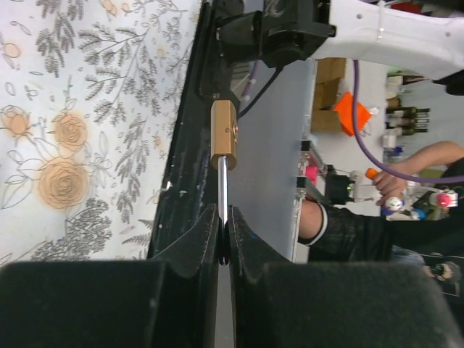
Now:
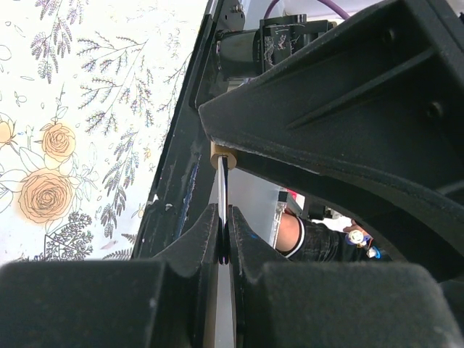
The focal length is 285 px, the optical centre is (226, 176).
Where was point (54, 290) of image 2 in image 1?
on the gripper
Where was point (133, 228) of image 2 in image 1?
[149, 214]
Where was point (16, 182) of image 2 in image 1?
[34, 170]
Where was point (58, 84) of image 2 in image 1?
[65, 77]
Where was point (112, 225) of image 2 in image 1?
[128, 210]
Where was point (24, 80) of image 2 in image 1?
[33, 75]
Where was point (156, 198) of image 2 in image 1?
[169, 185]
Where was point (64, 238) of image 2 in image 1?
[83, 223]
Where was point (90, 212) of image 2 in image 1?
[106, 198]
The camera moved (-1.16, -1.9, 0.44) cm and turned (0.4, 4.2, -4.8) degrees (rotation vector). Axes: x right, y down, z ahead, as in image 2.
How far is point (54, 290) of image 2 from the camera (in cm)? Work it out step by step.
In image 1: it moves with the camera, so can't triangulate
Estimated depth ≈ 3.2 cm
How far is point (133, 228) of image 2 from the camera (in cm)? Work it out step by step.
In image 1: (149, 214)
Lens distortion: small
Without the rotation = (149, 214) rotated by (-0.4, -4.2, 4.8) degrees = (123, 209)
Shift in y = 209 − 228 = -19 px
Pixels from centre = 209 − 176 = 33 px
Depth = (focal length × move down − pixels from centre × move ahead) / shift = (285 × (-1.9) − 33 × 0.44) / (-19) = (-541.5 − 14.52) / (-19) = -556.02 / (-19) = 29.3 cm
